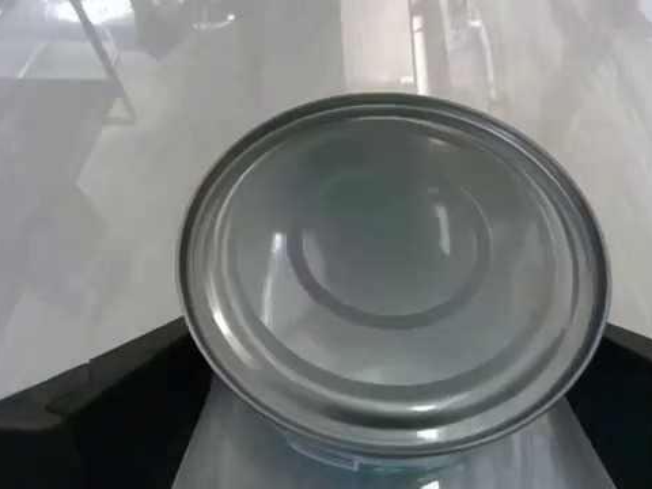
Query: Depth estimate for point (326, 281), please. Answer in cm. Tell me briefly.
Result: It's about 9.3 cm away.
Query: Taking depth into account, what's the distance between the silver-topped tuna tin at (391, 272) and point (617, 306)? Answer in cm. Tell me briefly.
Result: Best guess: 6.9 cm.
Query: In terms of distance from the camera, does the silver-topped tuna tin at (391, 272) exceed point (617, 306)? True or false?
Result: False.
